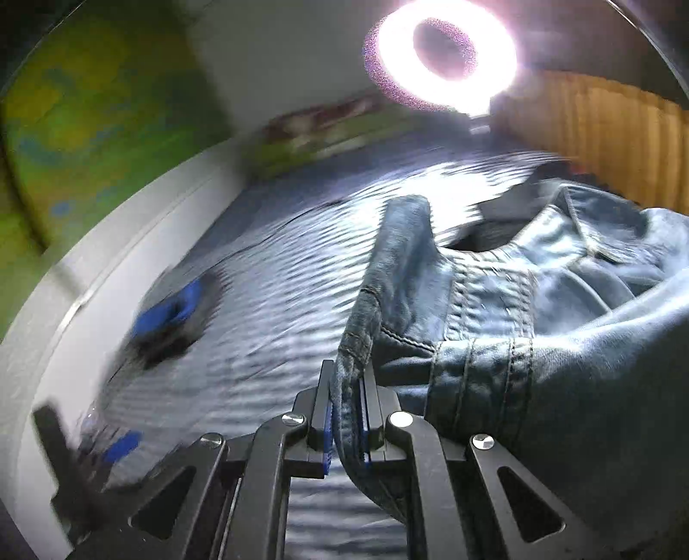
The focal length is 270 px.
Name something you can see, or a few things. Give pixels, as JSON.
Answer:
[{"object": "denim jacket", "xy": [538, 310]}]

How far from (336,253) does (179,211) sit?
969 mm

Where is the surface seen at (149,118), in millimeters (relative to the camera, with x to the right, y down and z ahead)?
(-893, -824, 773)

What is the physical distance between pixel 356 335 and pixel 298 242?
0.524 m

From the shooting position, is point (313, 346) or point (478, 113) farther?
point (478, 113)

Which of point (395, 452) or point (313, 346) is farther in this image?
point (313, 346)

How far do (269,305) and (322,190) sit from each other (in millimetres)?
519

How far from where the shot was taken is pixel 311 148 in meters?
1.220

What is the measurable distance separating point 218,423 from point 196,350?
0.193 m

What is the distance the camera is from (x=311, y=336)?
0.367 meters

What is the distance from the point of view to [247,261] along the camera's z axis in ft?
2.100

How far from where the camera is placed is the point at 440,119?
1025 mm

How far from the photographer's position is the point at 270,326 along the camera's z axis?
417 mm

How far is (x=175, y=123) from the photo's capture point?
3.088 feet

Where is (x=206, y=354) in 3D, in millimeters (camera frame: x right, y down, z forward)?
(-246, 99, 429)

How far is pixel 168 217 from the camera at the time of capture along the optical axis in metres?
0.958

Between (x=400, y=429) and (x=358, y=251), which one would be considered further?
(x=358, y=251)

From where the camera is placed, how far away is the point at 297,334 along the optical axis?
14.92 inches
